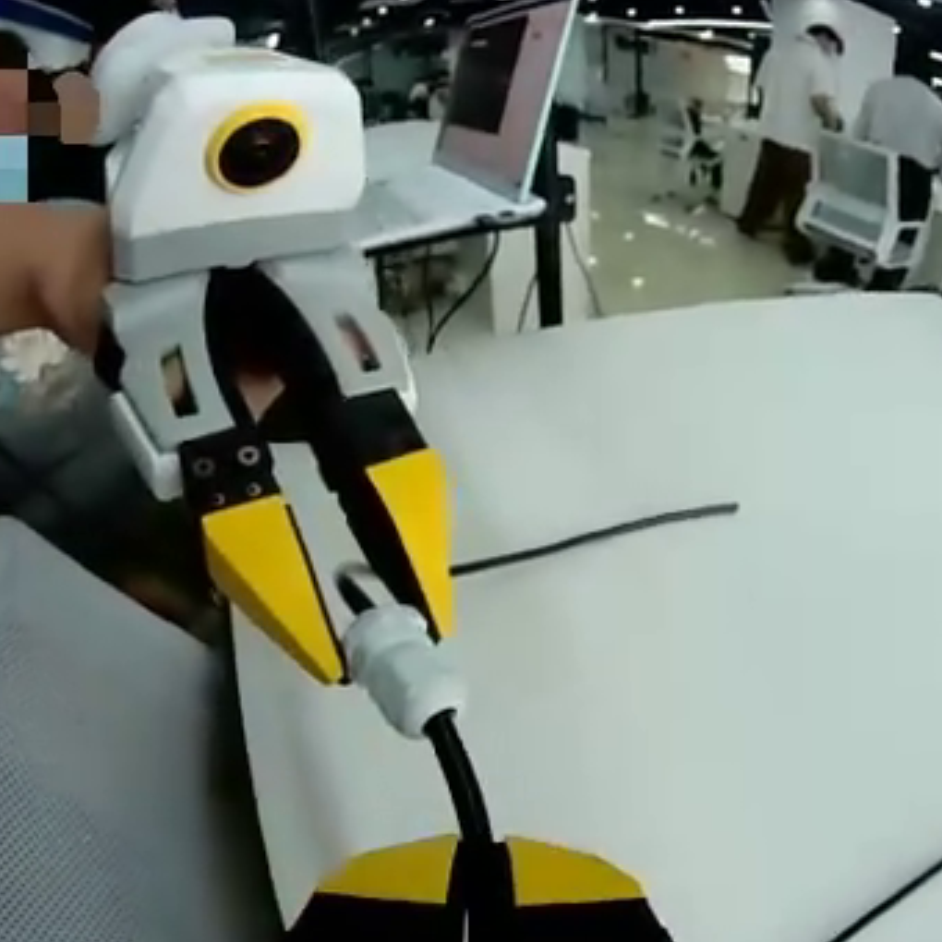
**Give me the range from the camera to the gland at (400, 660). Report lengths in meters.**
That's 0.128 meters.

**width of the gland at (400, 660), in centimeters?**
Maybe 1.9 centimeters.

